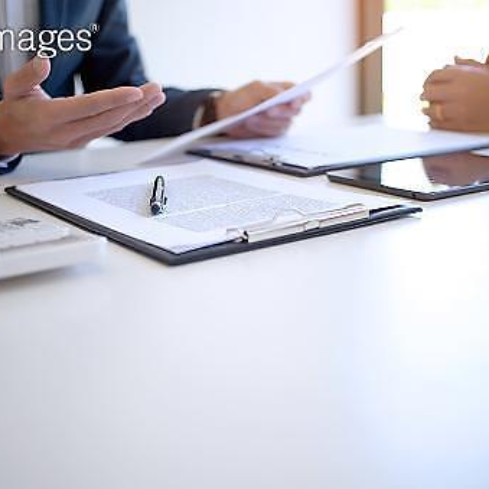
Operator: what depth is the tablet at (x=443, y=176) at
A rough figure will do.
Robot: Approximately 108 centimeters.
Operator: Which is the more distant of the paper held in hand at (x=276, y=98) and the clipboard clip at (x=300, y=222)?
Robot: The paper held in hand.
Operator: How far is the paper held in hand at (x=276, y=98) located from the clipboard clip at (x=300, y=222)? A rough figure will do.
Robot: Approximately 41 centimeters.
